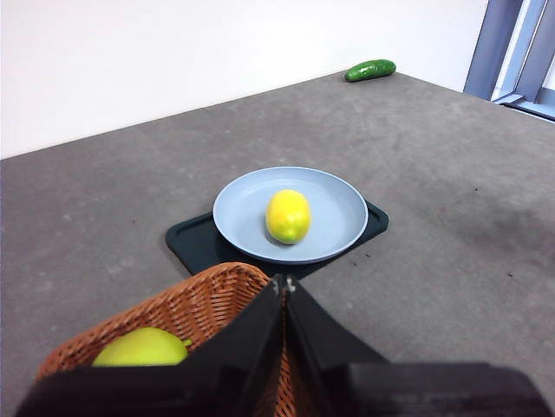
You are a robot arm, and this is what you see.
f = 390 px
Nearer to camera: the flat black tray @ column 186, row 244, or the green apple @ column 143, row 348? the green apple
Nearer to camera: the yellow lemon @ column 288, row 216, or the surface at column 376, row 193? the yellow lemon @ column 288, row 216
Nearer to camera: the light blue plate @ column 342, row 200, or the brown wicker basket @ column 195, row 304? the brown wicker basket
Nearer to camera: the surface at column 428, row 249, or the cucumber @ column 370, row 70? the surface at column 428, row 249
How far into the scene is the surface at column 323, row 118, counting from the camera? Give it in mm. 832 millimeters
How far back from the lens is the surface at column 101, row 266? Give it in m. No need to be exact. 0.47 meters
